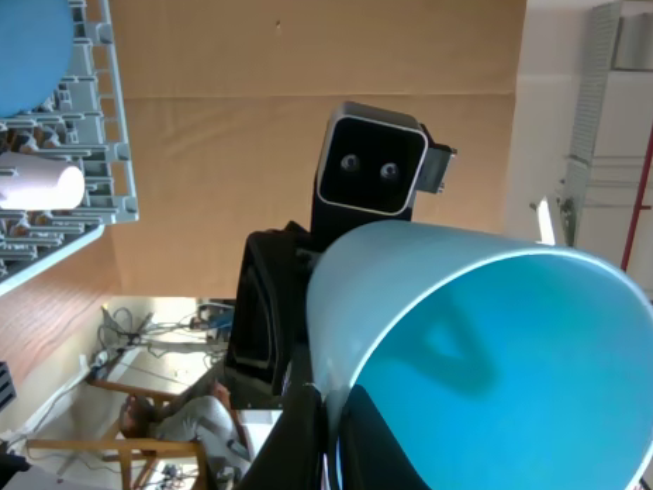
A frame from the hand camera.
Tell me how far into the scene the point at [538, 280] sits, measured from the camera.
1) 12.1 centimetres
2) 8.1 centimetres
1) 12.1 centimetres
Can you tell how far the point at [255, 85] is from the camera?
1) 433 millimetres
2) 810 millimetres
2) 810 millimetres
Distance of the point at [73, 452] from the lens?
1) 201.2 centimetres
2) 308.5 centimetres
1) 201.2 centimetres
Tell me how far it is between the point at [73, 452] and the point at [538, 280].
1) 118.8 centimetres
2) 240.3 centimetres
2) 240.3 centimetres
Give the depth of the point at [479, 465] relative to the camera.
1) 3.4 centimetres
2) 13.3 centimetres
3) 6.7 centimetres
2) 13.3 centimetres
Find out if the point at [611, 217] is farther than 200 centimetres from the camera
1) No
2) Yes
2) Yes
